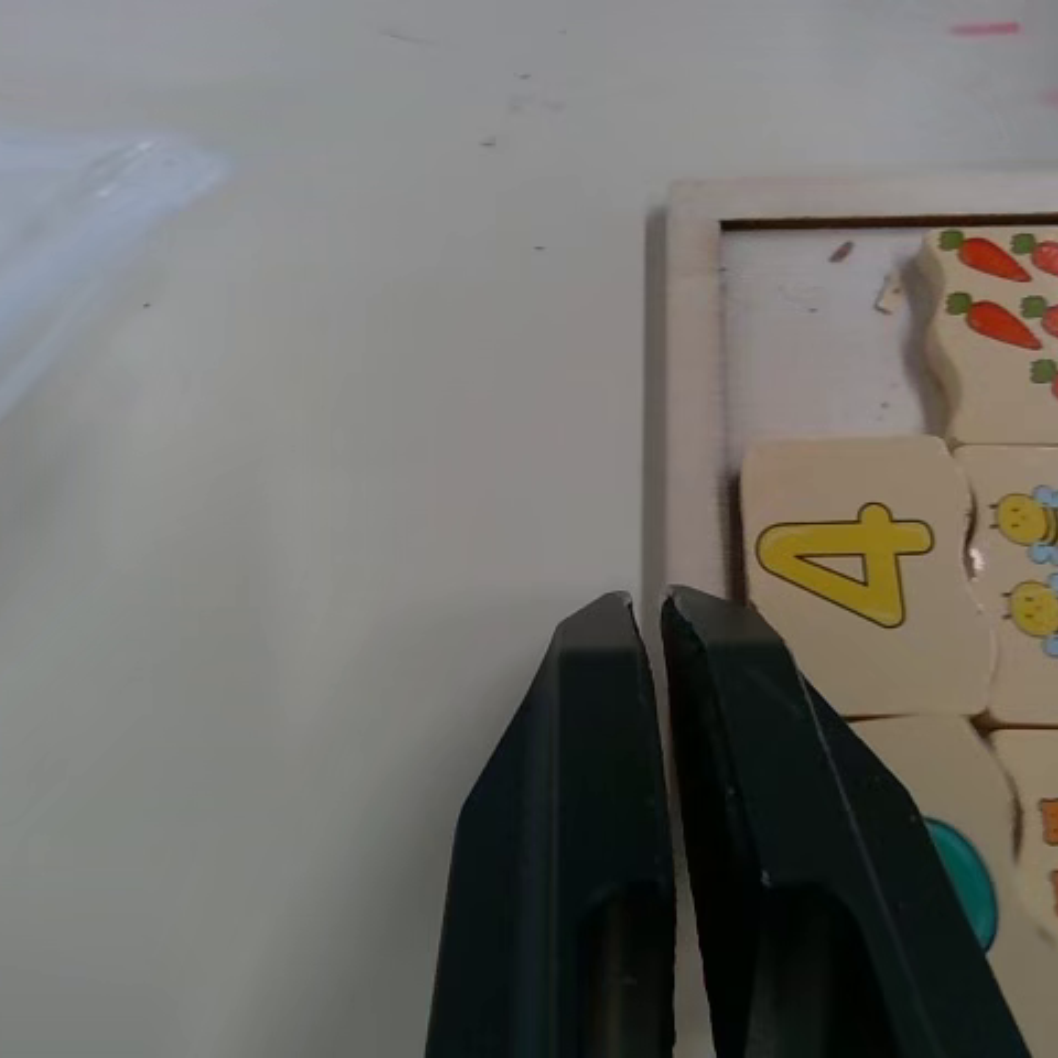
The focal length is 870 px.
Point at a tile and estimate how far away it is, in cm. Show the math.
Location: (854, 523)
Endpoints: (747, 583), (965, 573)
Span in pixels = √((965 - 747)² + (583 - 573)²) = 218 px
True span ≈ 2.6 cm
Distance = focal length · true span / span in pixels = 870 · 2.6 / 218 = 10.4 cm
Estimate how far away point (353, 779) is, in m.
0.11
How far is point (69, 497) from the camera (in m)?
0.13
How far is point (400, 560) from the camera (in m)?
0.12
